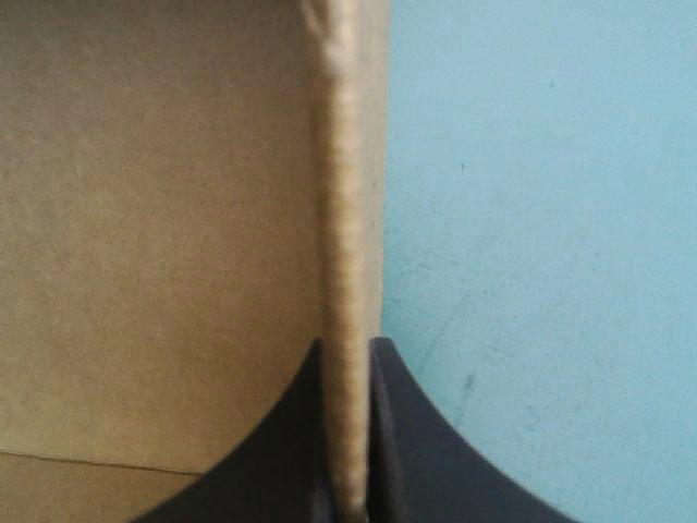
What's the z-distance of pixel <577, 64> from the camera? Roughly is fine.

approx. 15 in

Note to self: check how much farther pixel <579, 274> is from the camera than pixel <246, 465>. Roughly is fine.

approx. 11 in

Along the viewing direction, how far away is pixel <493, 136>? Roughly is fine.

approx. 15 in

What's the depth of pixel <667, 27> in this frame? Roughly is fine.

approx. 16 in

